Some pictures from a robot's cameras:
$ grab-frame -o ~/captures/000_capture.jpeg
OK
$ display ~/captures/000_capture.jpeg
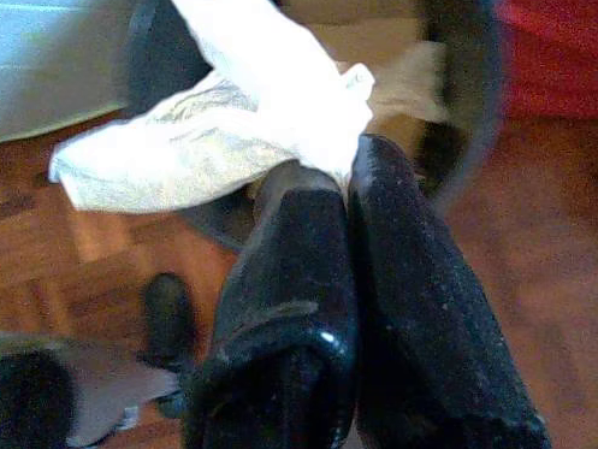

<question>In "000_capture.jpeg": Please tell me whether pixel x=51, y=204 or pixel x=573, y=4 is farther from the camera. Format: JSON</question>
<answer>{"estimate": "pixel x=51, y=204"}</answer>
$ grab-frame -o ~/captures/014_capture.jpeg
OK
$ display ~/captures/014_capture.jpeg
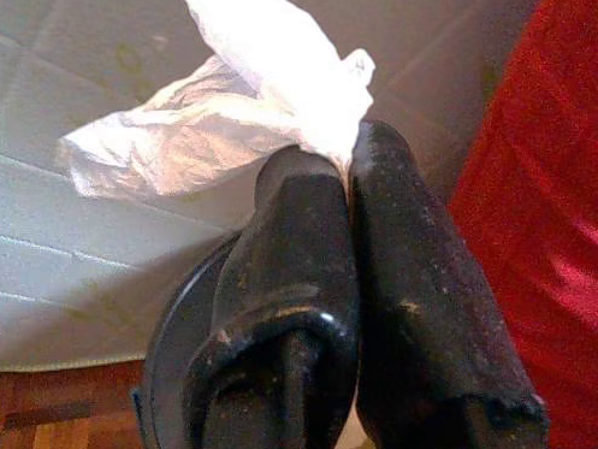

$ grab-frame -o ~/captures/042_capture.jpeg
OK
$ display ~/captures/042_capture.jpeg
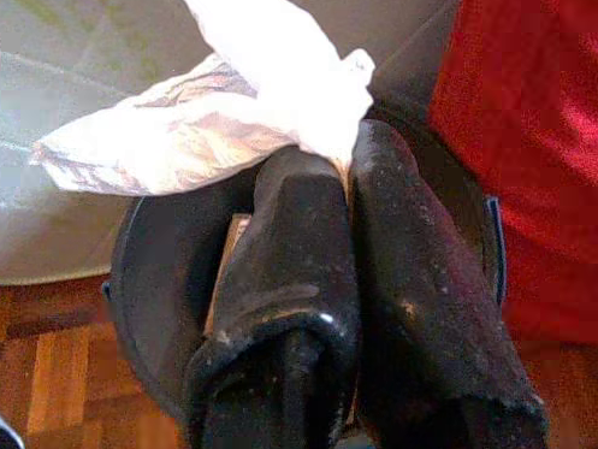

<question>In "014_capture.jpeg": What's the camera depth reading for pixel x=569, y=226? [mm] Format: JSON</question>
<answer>{"estimate_mm": 272}</answer>
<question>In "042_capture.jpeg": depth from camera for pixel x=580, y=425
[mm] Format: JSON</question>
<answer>{"estimate_mm": 540}</answer>
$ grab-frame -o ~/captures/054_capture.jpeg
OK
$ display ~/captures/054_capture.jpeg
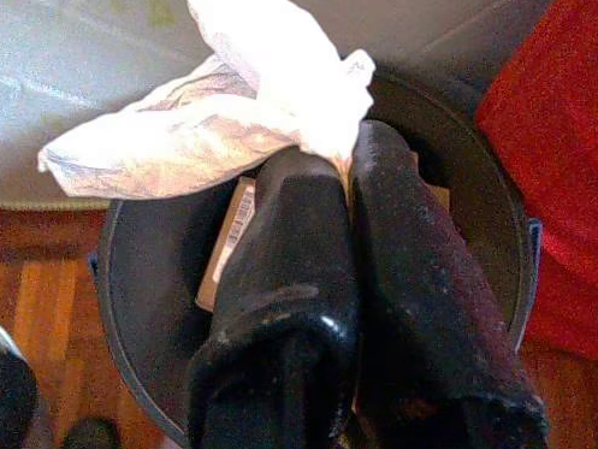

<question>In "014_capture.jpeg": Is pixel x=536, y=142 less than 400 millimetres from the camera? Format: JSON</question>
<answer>{"estimate": true}</answer>
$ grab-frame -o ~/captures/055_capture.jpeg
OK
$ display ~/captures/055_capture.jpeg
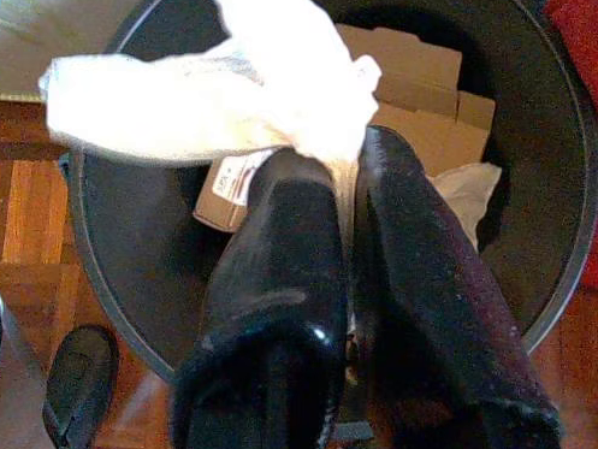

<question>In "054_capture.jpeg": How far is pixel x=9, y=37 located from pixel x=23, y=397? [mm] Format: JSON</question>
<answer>{"estimate_mm": 243}</answer>
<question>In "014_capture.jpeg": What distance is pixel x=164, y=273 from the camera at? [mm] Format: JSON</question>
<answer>{"estimate_mm": 542}</answer>
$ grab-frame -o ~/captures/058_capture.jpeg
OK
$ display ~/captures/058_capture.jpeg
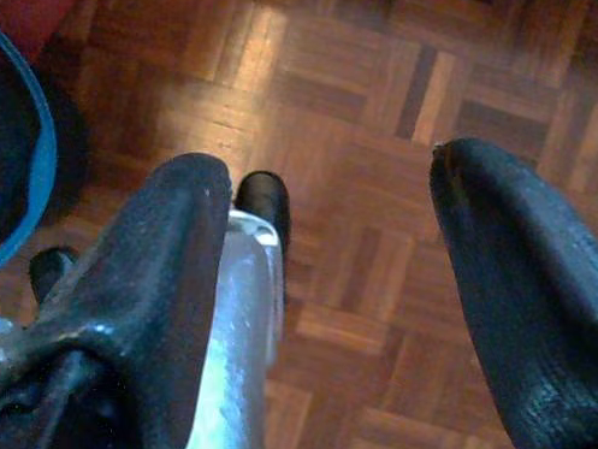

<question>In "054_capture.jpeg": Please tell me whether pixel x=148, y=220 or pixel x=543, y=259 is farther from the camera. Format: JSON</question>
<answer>{"estimate": "pixel x=148, y=220"}</answer>
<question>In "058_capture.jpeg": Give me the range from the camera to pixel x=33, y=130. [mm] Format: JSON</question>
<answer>{"estimate_mm": 489}</answer>
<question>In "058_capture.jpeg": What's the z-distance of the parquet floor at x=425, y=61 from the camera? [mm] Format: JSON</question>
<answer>{"estimate_mm": 634}</answer>
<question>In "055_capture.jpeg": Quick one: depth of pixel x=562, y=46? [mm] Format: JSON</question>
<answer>{"estimate_mm": 248}</answer>
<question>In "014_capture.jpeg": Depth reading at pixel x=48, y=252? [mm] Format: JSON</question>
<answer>{"estimate_mm": 478}</answer>
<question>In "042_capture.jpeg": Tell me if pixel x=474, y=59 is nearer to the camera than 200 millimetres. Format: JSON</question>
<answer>{"estimate": false}</answer>
